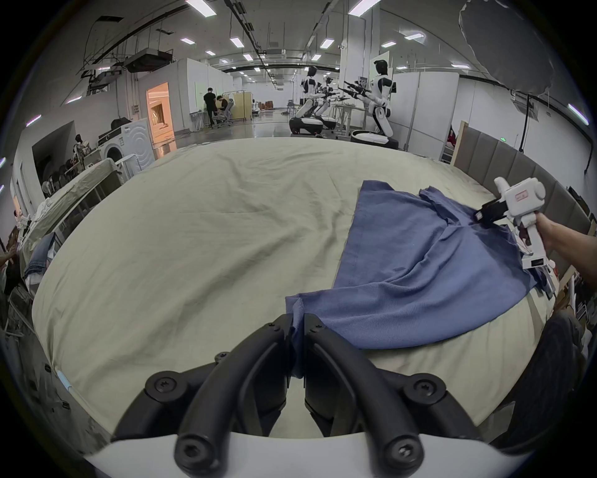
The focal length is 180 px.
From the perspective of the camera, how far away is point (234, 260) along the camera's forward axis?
0.724ft

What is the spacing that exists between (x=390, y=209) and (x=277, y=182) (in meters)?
0.255

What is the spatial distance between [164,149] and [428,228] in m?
5.336

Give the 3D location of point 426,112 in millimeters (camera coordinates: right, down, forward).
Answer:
(2211, -2210, 1978)

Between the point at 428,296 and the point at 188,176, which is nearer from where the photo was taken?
the point at 428,296

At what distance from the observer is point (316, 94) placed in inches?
107.98

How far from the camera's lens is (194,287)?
0.611 ft

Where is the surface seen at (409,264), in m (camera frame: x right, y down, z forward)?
(0.149, 0.033, 0.208)

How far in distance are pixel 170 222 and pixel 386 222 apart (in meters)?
0.400

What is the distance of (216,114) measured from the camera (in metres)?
5.089

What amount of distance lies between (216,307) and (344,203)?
0.938 feet

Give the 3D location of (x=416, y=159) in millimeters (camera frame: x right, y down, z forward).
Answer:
(678, -466, 804)

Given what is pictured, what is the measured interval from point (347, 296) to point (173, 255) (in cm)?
24.4

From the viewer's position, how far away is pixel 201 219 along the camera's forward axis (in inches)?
11.35

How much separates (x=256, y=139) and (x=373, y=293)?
934mm

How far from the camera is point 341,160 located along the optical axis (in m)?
0.566

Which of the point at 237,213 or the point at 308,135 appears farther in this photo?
the point at 308,135

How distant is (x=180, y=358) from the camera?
124mm

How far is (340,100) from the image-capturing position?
364.9cm

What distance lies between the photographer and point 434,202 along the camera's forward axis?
330mm

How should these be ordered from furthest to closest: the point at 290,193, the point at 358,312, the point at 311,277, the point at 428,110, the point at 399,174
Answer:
the point at 428,110, the point at 399,174, the point at 290,193, the point at 311,277, the point at 358,312

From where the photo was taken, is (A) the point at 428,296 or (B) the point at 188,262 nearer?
(A) the point at 428,296

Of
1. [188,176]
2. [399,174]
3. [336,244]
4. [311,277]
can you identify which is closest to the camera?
[311,277]
